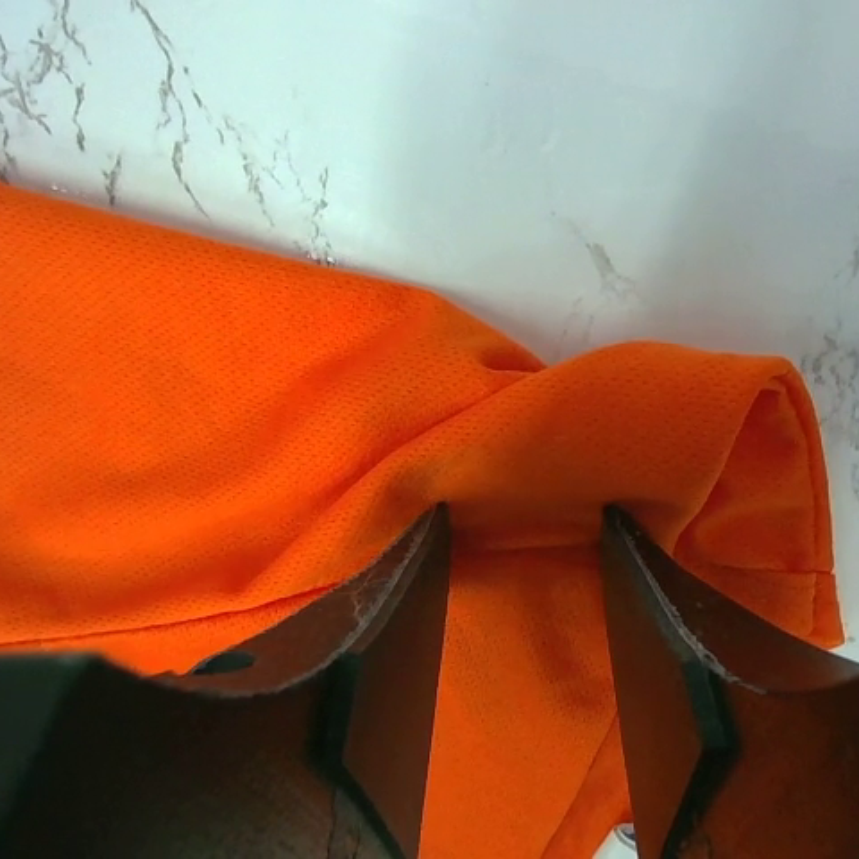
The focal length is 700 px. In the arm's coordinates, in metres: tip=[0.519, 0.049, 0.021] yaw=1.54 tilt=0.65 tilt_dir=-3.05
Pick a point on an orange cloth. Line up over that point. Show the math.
Orange cloth: pixel (206, 425)
Spot straight below the gripper: (522, 528)
Error right in the picture ≈ -0.066 m
Error up in the picture ≈ 0.022 m
Picture right, in the arm's axes = (cos(yaw), sin(yaw)) = (cos(1.54), sin(1.54)) = (0.031, 1.000)
Picture up, in the arm's axes = (-sin(yaw), cos(yaw)) = (-1.000, 0.031)
Move = error right × picture right + error up × picture up = -0.066 × (0.031, 1.000) + 0.022 × (-1.000, 0.031) = (-0.024, -0.065) m
Goal = tip + move = (0.519, 0.049) + (-0.024, -0.065) = (0.495, -0.016) m
Length of the move = √((-0.024)² + (-0.065)²) = 0.069 m
Lined up before the move (within 0.02 m)? 0.069 ≥ 0.02, so no
